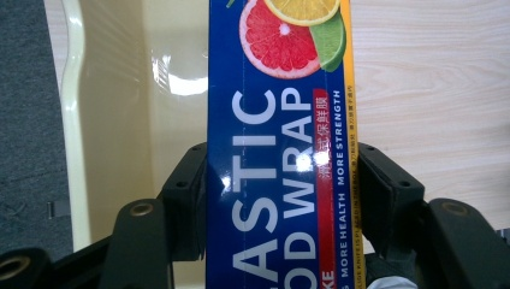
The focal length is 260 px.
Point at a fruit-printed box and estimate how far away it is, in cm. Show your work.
Position in the image: (285, 243)
Edge pixels: (208, 144), (356, 144)
Size in pixels = 356 − 208 = 148 px
Real size ≈ 5.0 cm
Depth = focal length × real size / size in pixels = 260 × 5.0 / 148 = 8.8 cm
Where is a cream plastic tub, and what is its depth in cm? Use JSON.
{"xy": [135, 81], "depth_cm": 26.7}
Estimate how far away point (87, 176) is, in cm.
16.3
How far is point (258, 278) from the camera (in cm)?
8.2
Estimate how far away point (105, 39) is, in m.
0.20
